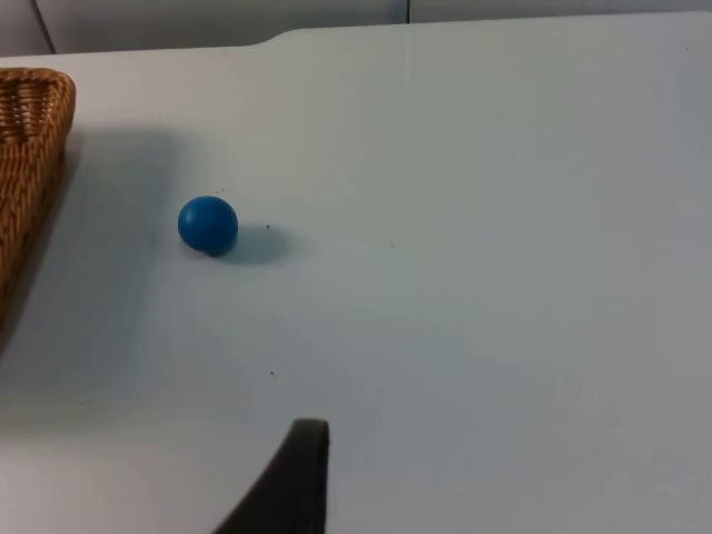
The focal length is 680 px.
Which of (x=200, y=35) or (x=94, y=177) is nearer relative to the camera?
(x=94, y=177)

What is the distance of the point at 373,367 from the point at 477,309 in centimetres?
8.8

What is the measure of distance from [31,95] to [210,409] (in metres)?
0.338

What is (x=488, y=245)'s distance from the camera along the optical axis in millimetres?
518

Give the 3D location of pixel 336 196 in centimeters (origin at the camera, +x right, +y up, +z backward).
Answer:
(-1.5, 7.5, -56.0)

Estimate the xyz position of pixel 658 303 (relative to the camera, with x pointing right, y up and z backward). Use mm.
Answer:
(211, -11, -476)

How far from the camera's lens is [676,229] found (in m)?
0.523

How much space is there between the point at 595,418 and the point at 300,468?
36.0 cm

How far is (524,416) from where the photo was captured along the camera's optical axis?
41.9cm

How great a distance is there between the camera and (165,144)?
0.613 metres

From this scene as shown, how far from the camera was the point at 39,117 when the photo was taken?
0.591 m

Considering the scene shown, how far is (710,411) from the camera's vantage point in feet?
1.369

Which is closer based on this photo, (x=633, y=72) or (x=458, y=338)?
(x=458, y=338)

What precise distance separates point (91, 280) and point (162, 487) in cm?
18.3

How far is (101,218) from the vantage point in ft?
1.804

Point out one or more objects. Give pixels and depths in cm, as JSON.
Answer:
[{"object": "table", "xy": [501, 223], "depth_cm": 53.4}, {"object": "ball", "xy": [208, 224], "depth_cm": 48.9}]

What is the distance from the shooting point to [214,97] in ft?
2.169

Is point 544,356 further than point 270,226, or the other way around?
point 270,226
